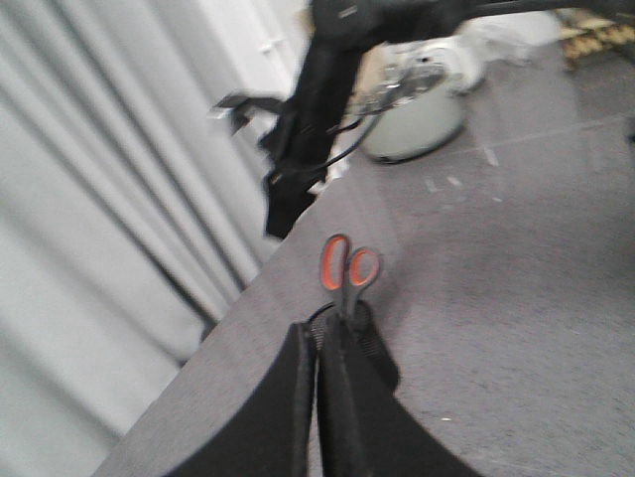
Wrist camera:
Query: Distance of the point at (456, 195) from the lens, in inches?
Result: 34.5in
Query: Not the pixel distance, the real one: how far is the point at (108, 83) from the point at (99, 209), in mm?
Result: 201mm
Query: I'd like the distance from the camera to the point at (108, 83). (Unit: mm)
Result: 773mm
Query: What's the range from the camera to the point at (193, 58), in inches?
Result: 35.7in
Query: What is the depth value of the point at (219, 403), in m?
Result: 0.674m
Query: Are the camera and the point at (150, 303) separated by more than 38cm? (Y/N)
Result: Y
